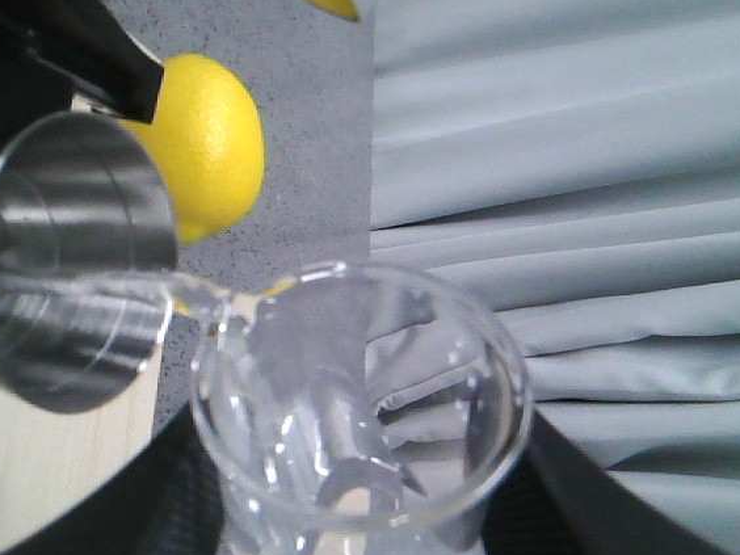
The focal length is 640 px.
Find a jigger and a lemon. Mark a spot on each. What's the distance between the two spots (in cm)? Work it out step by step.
Jigger: at (70, 282), depth ≈ 11.2 cm
Lemon: at (206, 143), depth ≈ 27.2 cm
Offset across the image ≈ 5.4 cm
Depth offset = 27.2 - 11.2 = 16.0 cm
Distance = √(offset across the image² + depth offset²) = √(5.4² + 16.0²) = 16.9 cm
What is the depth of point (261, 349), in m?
0.110
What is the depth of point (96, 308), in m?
0.113
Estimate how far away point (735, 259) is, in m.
0.526
